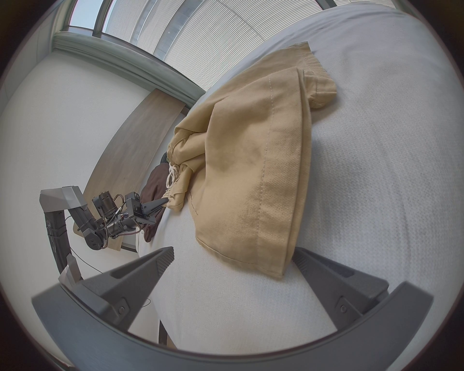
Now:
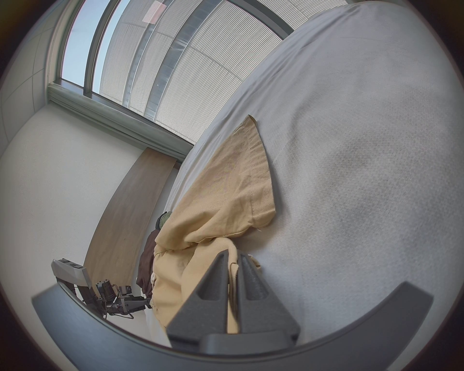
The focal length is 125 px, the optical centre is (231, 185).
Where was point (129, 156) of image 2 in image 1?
[135, 96]
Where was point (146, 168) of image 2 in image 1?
[153, 109]
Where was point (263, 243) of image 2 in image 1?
[329, 112]
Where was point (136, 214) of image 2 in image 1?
[138, 154]
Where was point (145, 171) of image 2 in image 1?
[151, 112]
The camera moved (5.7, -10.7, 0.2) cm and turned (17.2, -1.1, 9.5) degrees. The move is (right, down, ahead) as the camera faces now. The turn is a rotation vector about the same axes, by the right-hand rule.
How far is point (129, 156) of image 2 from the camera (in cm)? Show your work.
In image 1: (135, 96)
Lens distortion: too large to triangulate
Estimated depth ≈ 114.3 cm
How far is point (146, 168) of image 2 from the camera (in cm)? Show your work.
In image 1: (153, 109)
Lens distortion: too large to triangulate
Estimated depth ≈ 114.5 cm
